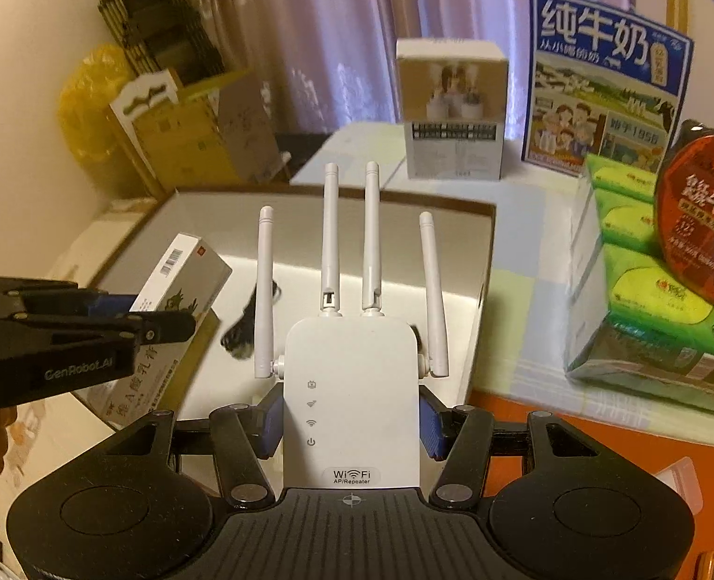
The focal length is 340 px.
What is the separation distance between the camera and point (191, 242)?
200mm

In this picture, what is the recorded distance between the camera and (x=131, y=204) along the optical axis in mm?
1209

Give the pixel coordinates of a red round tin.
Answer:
(694, 195)

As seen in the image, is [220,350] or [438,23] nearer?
[220,350]

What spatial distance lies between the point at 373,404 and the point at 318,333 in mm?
34

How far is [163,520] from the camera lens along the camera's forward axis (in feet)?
0.139

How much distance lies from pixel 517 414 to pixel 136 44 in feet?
5.890

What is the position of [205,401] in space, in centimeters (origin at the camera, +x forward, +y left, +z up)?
(30.3, 14.5, -10.6)

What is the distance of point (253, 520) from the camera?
0.154ft

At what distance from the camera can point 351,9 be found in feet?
3.536

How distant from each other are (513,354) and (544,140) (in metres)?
0.339

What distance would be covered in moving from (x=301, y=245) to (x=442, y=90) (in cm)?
25.1

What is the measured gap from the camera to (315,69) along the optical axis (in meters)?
1.356

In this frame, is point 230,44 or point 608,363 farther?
point 230,44

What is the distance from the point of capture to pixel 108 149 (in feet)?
3.404

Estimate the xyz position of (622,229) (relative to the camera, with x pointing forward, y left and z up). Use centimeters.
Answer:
(23.9, -23.2, 5.6)

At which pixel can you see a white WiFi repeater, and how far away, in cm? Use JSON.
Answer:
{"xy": [351, 396], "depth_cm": 12.3}

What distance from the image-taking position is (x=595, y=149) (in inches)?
15.25

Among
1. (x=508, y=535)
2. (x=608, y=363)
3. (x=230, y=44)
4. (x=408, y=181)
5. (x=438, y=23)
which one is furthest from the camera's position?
(x=230, y=44)
